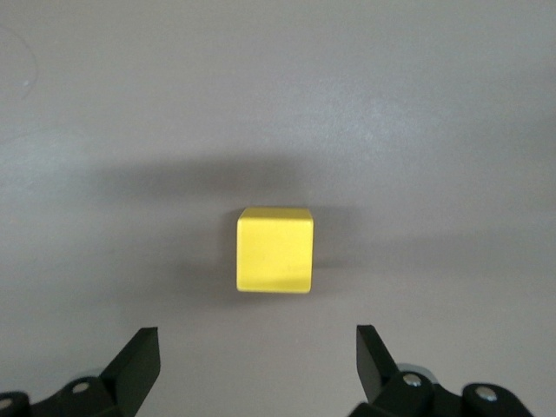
<question>Less than 30 cm from the camera: is that where the block at (273, 251) is? Yes or no?</question>
<answer>Yes.</answer>
<question>Any idea how far the block at (273, 251) is from the point at (59, 59)?</question>
<answer>~21.5 cm</answer>
<question>Distance of the point at (520, 352) from the lens?</question>
<answer>Somewhere near 28.0 cm.</answer>
<question>Give the 3D distance separating the point at (104, 145) and the point at (112, 213).</question>
<answer>5.3 cm or so.</answer>
